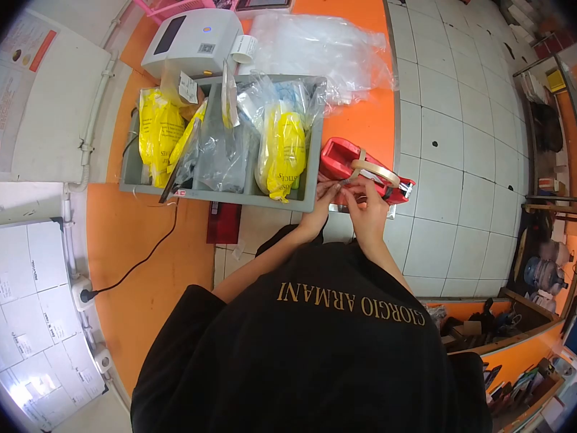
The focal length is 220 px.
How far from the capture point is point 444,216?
131.6 cm

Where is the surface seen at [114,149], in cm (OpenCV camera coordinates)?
(-45.4, -17.4, 42.6)

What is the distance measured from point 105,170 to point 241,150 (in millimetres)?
364

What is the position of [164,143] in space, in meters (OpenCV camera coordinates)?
(-0.244, -0.144, 0.370)

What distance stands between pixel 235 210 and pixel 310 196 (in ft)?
3.616

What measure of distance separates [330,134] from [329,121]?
0.034m

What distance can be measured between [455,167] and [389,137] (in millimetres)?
1309

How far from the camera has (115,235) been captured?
546mm

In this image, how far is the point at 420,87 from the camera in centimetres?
123.3

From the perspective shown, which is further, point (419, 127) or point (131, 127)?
point (419, 127)

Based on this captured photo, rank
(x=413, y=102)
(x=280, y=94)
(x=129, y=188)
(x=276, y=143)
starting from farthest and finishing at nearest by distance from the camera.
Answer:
(x=413, y=102) > (x=129, y=188) > (x=280, y=94) > (x=276, y=143)

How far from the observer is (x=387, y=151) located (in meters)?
0.473

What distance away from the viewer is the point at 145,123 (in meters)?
0.358

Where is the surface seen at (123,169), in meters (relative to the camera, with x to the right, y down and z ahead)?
(-0.435, -0.125, 0.455)

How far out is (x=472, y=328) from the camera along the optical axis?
0.957 meters

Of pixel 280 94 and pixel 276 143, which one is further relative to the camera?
pixel 280 94

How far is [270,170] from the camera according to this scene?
367 mm

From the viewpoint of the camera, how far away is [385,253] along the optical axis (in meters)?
0.384

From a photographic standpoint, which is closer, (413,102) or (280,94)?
(280,94)

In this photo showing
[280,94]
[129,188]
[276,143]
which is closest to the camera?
[276,143]

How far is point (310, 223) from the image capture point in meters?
0.428

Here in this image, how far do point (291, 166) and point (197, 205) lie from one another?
887 mm

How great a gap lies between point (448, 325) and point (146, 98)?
181.8cm
